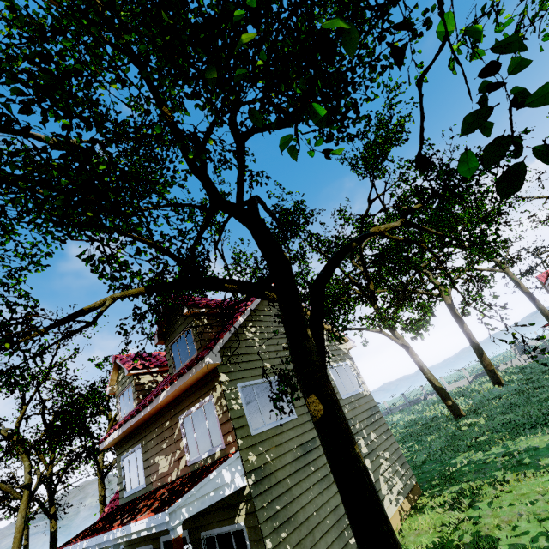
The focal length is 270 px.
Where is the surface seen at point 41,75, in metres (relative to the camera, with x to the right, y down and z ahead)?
(-1.95, -1.66, 2.29)

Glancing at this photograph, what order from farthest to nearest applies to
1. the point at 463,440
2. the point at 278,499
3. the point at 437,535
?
the point at 463,440, the point at 437,535, the point at 278,499

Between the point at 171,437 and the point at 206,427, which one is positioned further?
the point at 171,437

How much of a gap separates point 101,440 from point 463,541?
12.9 metres

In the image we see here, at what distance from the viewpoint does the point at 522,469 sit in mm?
8531

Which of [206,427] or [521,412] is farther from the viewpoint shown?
[521,412]

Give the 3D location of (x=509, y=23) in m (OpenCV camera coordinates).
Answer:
(5.80, -6.20, 6.78)

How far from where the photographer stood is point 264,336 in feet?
33.3

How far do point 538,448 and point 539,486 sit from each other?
330 centimetres

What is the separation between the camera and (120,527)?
632cm

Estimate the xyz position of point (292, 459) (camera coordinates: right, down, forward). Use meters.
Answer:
(0.50, 5.24, 7.78)

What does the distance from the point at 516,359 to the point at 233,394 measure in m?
42.8

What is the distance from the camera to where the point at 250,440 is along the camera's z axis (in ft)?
23.9

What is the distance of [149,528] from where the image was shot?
5.61m

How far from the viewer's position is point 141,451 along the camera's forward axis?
33.6 feet

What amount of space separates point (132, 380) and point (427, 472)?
45.9 ft

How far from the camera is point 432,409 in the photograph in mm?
28656

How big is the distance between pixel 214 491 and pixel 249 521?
51.0 inches

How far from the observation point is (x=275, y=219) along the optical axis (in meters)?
8.91

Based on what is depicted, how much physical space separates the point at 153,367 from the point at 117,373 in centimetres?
198

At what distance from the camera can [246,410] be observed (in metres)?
7.77

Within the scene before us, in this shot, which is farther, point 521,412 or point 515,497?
point 521,412

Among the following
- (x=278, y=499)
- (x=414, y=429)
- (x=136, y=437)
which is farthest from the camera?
(x=414, y=429)
